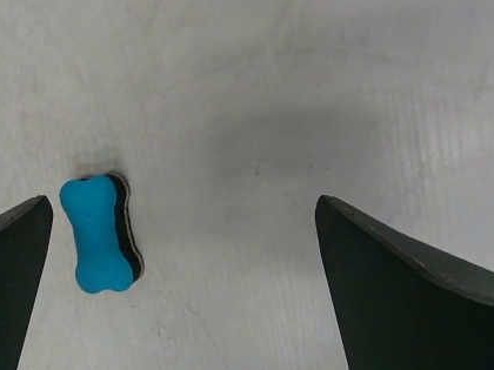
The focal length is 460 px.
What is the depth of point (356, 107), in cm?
24.5
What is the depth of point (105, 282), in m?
0.277
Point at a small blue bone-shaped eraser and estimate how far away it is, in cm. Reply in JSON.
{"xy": [94, 202], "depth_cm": 27.4}
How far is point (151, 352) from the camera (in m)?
0.294
